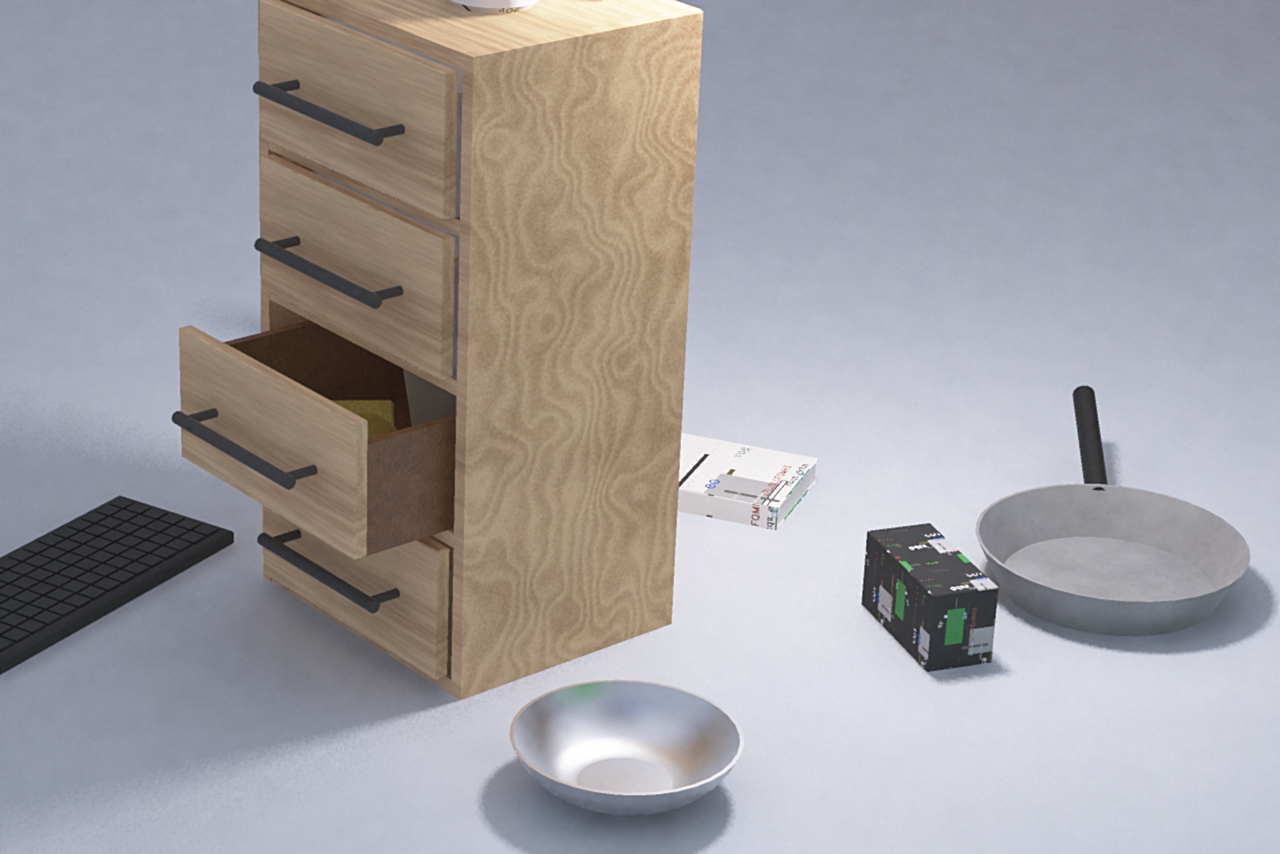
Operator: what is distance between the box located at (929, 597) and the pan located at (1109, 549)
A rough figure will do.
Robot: 31 cm.
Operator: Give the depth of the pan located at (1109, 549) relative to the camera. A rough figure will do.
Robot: 271 cm.
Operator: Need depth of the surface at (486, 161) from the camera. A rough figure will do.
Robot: 224 cm.
